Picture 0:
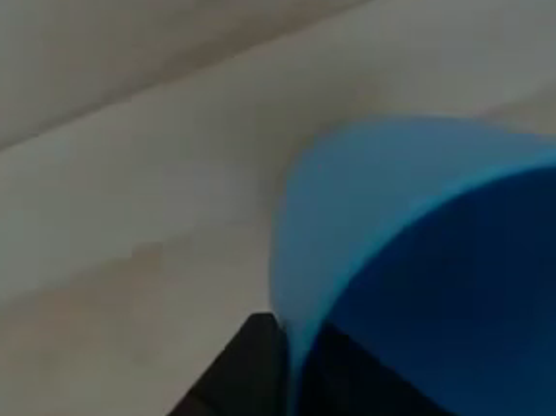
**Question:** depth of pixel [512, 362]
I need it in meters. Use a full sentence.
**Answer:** The estimated depth of pixel [512, 362] from the camera is 0.147 m.

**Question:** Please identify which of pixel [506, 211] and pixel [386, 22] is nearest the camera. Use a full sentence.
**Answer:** Of the two, pixel [506, 211] and pixel [386, 22], the one nearest the camera is pixel [506, 211].

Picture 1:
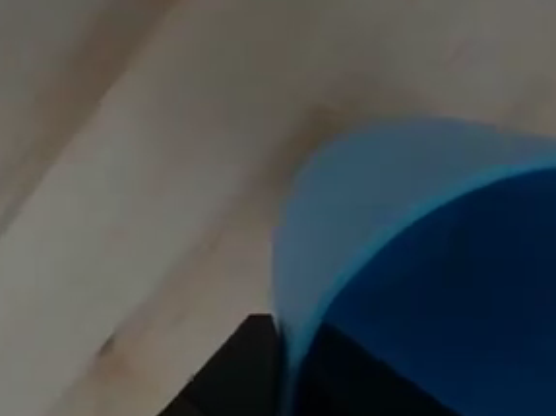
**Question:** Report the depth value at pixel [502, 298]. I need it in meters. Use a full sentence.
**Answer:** Relative to the camera, pixel [502, 298] sits at a depth of 0.160 m.

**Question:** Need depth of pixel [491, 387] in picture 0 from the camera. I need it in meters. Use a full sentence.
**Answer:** Pixel [491, 387] in picture 0 sits 0.145 m from the camera.

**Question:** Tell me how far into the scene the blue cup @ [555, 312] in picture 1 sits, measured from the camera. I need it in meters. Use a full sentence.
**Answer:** Looking through the camera, the blue cup @ [555, 312] in picture 1 is about 0.144 m away.

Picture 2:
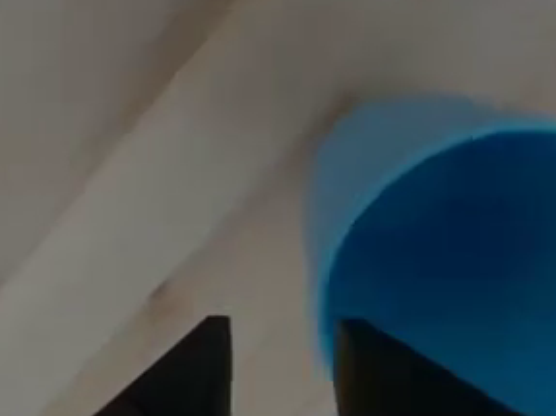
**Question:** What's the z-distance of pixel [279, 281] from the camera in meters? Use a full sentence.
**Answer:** The range from the camera to pixel [279, 281] is 0.243 m.

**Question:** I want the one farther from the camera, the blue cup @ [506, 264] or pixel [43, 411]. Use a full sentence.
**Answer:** Ranking the blue cup @ [506, 264] and pixel [43, 411] by depth, the farther comes out as pixel [43, 411].

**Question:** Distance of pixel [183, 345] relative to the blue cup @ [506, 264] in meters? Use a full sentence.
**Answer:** The distance of the blue cup @ [506, 264] from pixel [183, 345] is about 0.130 m.

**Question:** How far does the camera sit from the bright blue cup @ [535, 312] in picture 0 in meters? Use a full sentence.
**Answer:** The bright blue cup @ [535, 312] in picture 0 appears at a camera distance of 0.148 m.

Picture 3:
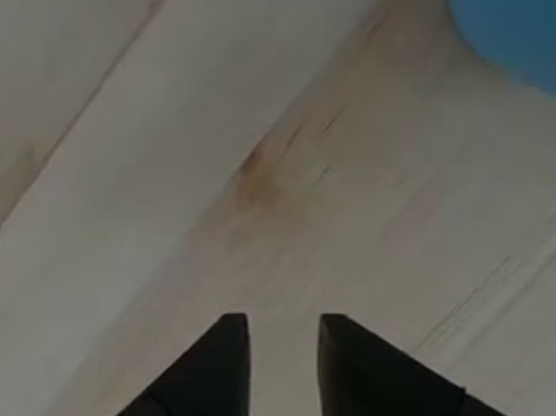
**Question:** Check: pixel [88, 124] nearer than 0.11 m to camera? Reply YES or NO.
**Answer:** NO

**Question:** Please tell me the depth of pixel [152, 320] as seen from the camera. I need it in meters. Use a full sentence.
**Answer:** The range from the camera to pixel [152, 320] is 0.199 m.

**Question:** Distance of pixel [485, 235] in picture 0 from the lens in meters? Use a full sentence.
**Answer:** Along the camera's viewing axis, pixel [485, 235] in picture 0 is 0.166 m out.

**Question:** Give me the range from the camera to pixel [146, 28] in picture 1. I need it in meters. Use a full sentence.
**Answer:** The z-distance from the camera to pixel [146, 28] in picture 1 is 0.166 m.

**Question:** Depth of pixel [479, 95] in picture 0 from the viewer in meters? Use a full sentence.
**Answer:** Looking through the camera, pixel [479, 95] in picture 0 is about 0.205 m away.

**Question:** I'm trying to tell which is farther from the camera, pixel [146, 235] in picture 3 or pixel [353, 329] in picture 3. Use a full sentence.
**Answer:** In terms of distance to the camera, between pixel [146, 235] in picture 3 and pixel [353, 329] in picture 3 the larger belongs to pixel [146, 235] in picture 3.

